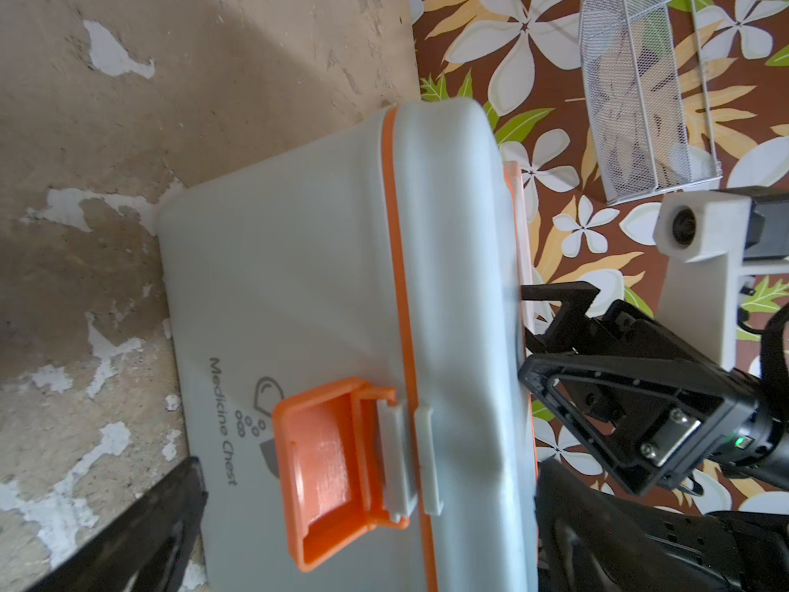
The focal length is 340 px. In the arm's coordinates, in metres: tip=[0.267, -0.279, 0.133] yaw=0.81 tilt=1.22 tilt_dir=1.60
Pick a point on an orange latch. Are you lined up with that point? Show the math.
Orange latch: at (330, 458)
Where the gripper would land if lowered straight down: (322, 472)
Offset right in the picture ≈ 0.003 m
Offset up in the picture ≈ 0.003 m
Picture right, in the arm's axes = (cos(yaw), sin(yaw)) = (cos(0.81), sin(0.81)) = (0.689, 0.724)
Picture up, in the arm's axes = (-sin(yaw), cos(yaw)) = (-0.724, 0.689)
Move = offset right × picture right + offset up × picture up = 0.003 × (0.689, 0.724) + 0.003 × (-0.724, 0.689) = (0.000, 0.004) m
New position = tip + move = (0.267, -0.279) + (0.000, 0.004) = (0.267, -0.275) m
Length of the move = √(0.000² + 0.004²) = 0.004 m
Lined up (within 0.02 m)? 0.004 < 0.02, so yes
